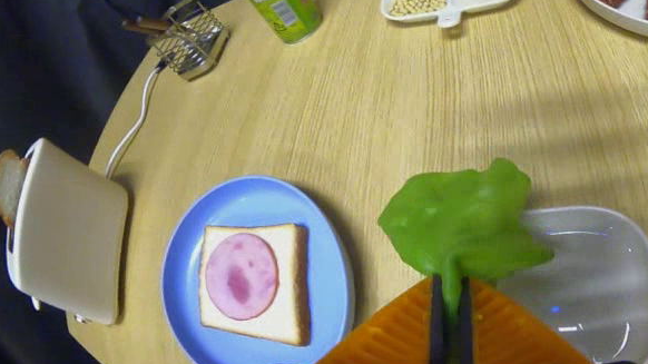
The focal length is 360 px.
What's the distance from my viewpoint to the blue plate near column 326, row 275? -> 25.2 cm
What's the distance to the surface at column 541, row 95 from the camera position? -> 23.5 cm
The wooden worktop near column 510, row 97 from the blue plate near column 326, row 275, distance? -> 20.9 cm
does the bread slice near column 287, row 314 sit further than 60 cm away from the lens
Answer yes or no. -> no
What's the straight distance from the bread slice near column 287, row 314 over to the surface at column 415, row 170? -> 15.5 cm
